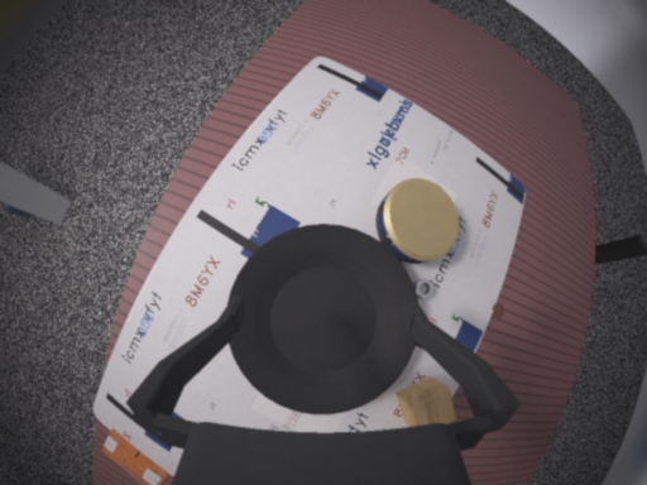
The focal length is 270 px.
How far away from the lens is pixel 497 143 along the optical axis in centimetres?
32.5

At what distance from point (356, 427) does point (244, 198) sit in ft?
0.877

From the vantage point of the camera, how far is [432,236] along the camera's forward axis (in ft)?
0.806

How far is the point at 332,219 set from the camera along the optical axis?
0.898 feet

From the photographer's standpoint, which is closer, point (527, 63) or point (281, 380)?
point (281, 380)

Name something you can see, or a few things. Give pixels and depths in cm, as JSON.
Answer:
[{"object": "can", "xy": [417, 221], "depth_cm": 24.6}, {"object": "card", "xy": [133, 460], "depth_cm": 19.3}, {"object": "block", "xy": [426, 403], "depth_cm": 20.9}, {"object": "nut", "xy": [427, 286], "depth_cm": 26.7}, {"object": "coin", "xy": [498, 311], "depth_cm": 27.6}, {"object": "plate", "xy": [322, 318], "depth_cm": 25.1}]

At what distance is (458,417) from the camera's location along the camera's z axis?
249 millimetres

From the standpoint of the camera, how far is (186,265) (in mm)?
248

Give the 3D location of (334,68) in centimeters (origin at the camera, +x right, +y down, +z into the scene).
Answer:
(1.4, -23.4, 31.3)

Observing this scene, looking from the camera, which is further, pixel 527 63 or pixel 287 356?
pixel 527 63

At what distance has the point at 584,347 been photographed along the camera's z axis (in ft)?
4.078

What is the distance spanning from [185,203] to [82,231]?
4.442 feet

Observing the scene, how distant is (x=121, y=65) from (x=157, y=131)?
83.7cm

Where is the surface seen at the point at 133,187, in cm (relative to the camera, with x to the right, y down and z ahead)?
(-94.8, -27.4, 110.1)

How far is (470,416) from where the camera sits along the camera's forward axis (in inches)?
9.87

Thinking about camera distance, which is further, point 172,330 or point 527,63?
point 527,63

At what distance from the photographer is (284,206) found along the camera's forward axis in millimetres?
270

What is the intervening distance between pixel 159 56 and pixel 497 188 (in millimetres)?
1996
